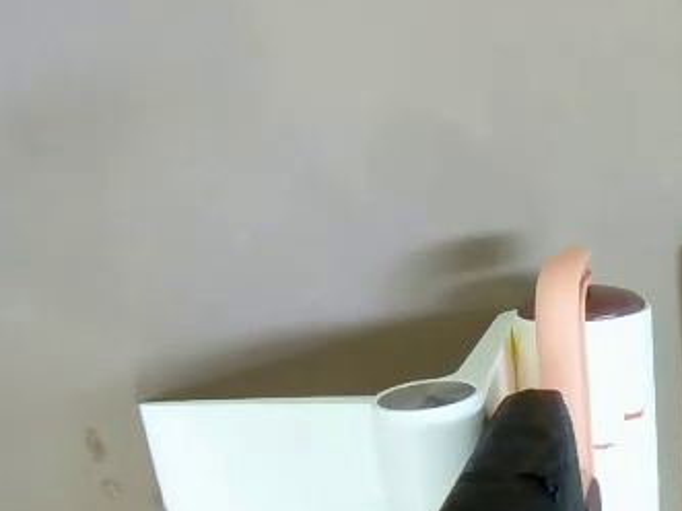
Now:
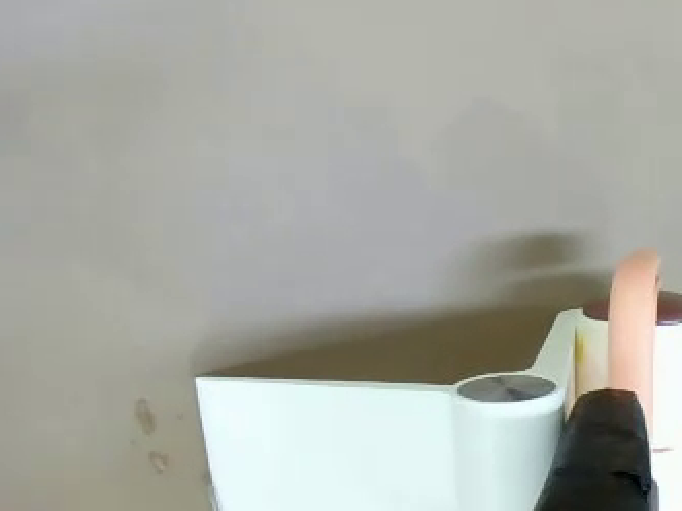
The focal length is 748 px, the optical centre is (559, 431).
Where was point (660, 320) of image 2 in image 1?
[591, 316]
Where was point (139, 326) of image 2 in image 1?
[82, 358]
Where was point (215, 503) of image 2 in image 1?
out of view
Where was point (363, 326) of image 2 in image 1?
[301, 342]
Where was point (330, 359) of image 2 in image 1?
[271, 377]
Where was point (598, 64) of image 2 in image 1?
[523, 64]
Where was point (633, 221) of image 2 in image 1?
[570, 218]
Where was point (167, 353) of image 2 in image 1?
[111, 382]
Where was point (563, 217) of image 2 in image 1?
[496, 219]
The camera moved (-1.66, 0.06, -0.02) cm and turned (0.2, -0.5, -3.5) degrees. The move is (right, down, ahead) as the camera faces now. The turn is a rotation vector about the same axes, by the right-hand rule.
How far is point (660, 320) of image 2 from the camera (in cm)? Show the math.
In image 1: (591, 316)
Lens distortion: small
With the camera's turn undone = (591, 316) rotated by (-0.2, 0.5, 3.5) degrees = (604, 321)
Shift in x = 604 - 660 = -56 px
Pixels from centre = 604 - 559 = 45 px
Depth = (focal length * move right - pixels from centre * move ahead) / shift = (748 * (-1.66) - 45 * (-0.02)) / (-56) = (-1241.68 - (-0.9)) / (-56) = -1240.78 / (-56) = 22.2 cm
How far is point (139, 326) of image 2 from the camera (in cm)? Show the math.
In image 1: (82, 358)
Lens distortion: too large to triangulate
Depth ~ 18.8 cm
